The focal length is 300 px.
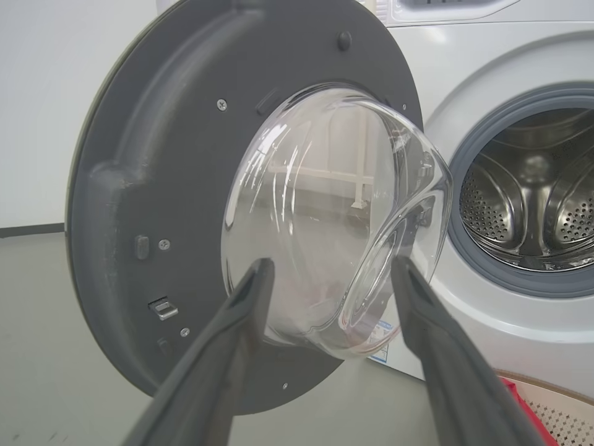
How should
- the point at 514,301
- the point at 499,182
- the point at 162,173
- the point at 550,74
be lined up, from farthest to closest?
the point at 499,182
the point at 514,301
the point at 550,74
the point at 162,173

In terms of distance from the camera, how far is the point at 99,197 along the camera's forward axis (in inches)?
6.71

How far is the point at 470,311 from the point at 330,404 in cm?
34.9

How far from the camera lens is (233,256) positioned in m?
0.23

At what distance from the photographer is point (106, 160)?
0.17 meters

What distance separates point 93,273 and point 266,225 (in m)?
0.10

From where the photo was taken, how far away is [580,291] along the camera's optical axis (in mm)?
426

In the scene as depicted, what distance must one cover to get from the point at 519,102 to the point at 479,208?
1.406ft

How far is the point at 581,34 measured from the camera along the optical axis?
320 mm

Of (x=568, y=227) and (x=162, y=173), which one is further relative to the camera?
(x=568, y=227)

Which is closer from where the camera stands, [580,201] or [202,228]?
[202,228]

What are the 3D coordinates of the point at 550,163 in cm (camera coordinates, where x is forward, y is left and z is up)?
(62.4, -58.7, 13.8)

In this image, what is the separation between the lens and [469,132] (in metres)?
0.44

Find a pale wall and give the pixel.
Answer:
[4,111]

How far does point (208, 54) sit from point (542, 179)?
802 millimetres

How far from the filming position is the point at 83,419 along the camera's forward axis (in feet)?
2.08

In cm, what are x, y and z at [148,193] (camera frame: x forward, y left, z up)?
(18.1, 8.4, 1.7)

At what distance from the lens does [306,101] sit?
9.14 inches
